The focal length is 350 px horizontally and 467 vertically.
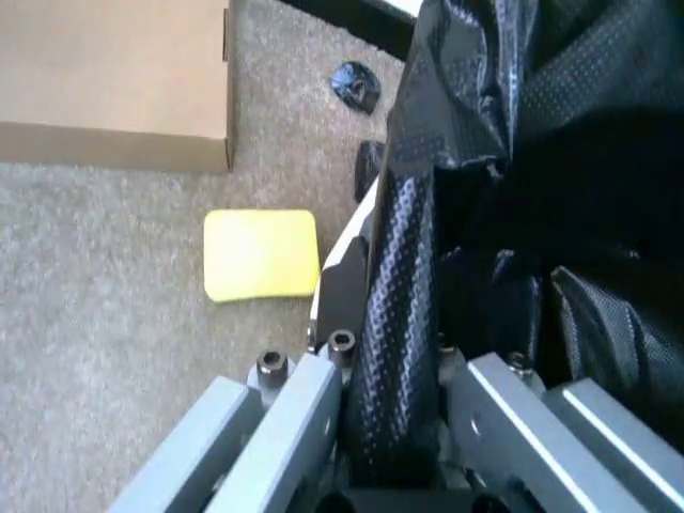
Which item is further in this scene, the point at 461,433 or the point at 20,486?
the point at 20,486

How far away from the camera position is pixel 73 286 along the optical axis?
0.312 m

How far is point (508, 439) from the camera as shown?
0.070 meters

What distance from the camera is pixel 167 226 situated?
1.148ft

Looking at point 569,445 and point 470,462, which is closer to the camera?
point 569,445

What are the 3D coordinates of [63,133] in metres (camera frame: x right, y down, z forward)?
(-0.246, -0.083, 0.302)

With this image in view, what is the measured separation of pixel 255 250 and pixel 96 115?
0.545 feet

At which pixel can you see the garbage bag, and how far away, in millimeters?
(389,354), 87 millimeters

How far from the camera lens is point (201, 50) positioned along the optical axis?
345 millimetres

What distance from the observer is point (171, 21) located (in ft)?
1.124

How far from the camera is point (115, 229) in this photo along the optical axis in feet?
1.097

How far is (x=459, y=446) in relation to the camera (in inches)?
3.48

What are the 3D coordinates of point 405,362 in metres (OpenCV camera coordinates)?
(0.016, 0.020, 0.087)

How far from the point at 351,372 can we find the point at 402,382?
14 millimetres

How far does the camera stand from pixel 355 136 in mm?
435

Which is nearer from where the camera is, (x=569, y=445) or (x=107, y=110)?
(x=569, y=445)

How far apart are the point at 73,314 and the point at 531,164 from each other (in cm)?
36.6

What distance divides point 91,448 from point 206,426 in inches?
11.76
